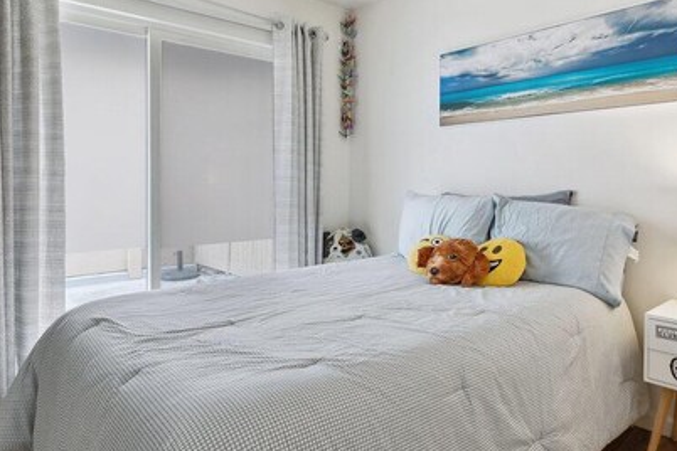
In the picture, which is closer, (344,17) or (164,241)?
(164,241)

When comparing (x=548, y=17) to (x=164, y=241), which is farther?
(x=164, y=241)

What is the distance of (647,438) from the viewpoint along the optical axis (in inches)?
84.2

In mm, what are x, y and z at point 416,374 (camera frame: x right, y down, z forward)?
(212, 387, 1292)

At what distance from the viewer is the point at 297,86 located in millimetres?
3422

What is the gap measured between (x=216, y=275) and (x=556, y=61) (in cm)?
254

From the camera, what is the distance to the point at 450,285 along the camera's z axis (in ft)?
7.07

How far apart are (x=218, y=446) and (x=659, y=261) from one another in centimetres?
205

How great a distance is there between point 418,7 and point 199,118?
1.63 meters

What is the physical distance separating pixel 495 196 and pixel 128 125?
86.0 inches

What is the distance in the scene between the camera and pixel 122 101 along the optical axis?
3.00m

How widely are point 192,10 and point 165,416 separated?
2.69m

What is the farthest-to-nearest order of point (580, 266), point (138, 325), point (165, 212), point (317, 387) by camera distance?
point (165, 212) → point (580, 266) → point (138, 325) → point (317, 387)

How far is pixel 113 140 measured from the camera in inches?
118

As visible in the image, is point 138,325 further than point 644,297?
No

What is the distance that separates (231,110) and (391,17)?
131 centimetres

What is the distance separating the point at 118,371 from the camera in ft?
4.40

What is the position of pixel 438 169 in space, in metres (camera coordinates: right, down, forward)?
(0.67, -0.37, 3.12)

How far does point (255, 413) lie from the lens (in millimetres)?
1054

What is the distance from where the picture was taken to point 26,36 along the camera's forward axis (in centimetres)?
249

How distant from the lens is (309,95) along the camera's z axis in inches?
137

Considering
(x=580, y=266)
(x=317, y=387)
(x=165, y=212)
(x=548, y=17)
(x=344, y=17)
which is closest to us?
(x=317, y=387)

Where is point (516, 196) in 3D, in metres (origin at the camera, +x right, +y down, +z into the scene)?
(1.01, -0.17, 2.64)
